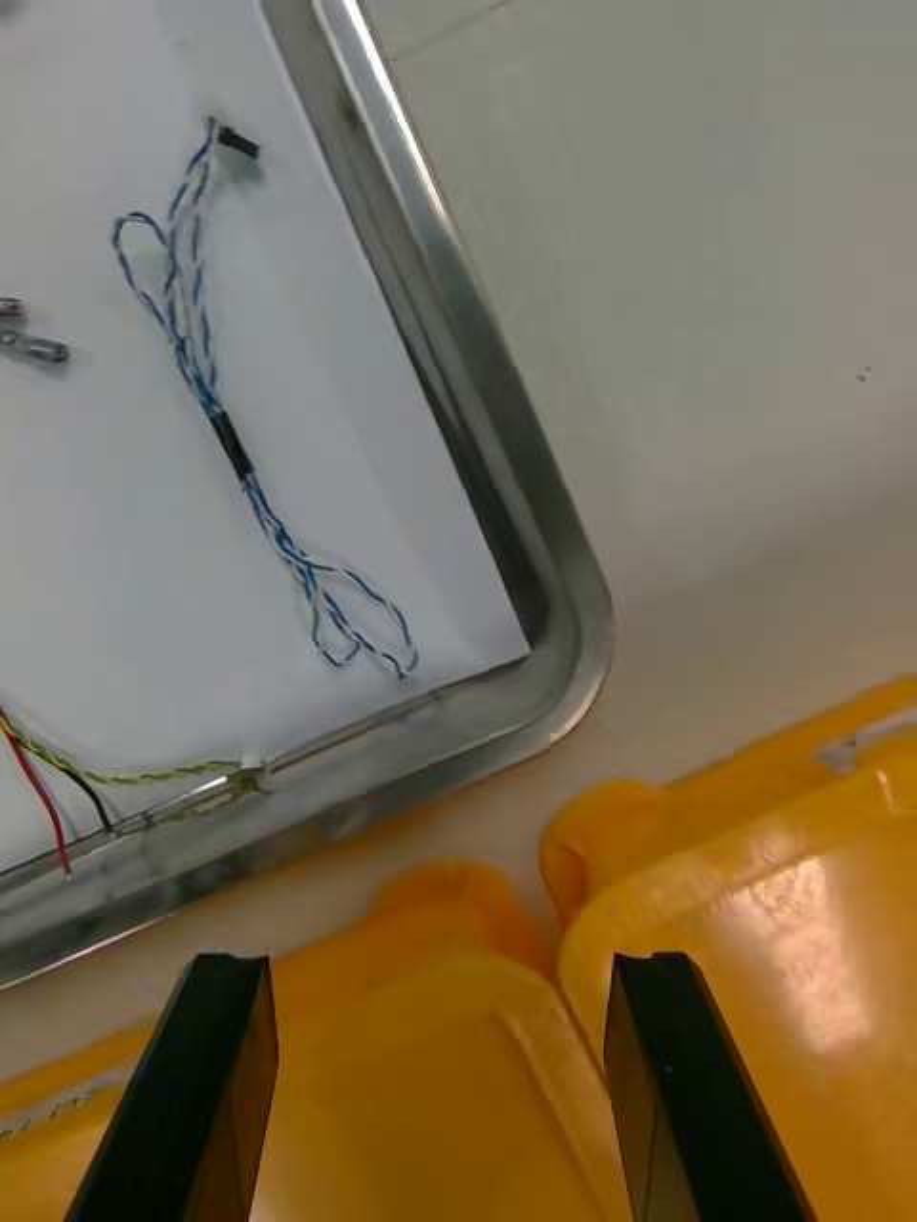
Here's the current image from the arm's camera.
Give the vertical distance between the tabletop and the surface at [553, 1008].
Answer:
It's 6.8 cm up.
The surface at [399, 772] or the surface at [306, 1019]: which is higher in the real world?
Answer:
It's the surface at [306, 1019].
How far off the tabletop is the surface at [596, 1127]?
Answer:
It's 6.8 cm up.
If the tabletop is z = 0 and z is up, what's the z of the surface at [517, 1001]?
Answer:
Its height is 6.8 cm.
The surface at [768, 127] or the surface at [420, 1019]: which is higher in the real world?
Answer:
It's the surface at [420, 1019].
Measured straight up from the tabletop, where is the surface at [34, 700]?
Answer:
It's 0.0 cm up.
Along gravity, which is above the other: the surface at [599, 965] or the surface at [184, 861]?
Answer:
The surface at [599, 965] is higher.
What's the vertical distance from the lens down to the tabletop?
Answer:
It's 23.6 cm up.
